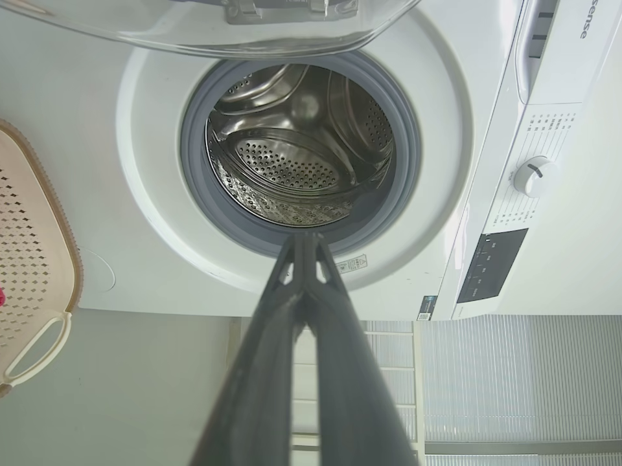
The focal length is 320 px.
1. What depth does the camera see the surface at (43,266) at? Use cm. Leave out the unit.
47.7
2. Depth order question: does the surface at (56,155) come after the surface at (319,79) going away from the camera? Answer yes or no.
no
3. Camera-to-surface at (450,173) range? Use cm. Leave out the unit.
45.1
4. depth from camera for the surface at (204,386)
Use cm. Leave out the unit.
137.6
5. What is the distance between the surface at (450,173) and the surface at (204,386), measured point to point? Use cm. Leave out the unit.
135.4
